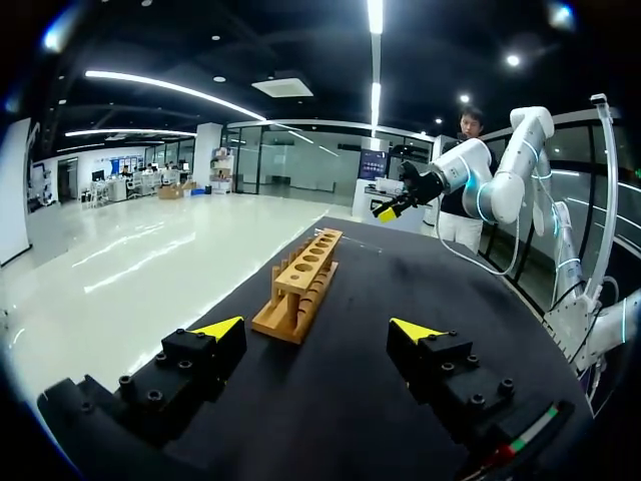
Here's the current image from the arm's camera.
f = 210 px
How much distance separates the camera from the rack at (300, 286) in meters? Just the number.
0.22
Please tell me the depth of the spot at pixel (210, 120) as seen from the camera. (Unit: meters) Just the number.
4.93
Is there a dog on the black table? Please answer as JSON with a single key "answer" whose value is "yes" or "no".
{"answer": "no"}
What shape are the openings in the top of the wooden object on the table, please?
Round
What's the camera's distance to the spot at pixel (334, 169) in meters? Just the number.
5.81
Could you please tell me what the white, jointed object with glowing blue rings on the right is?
It is a robotic arm.
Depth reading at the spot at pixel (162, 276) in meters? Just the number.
1.66
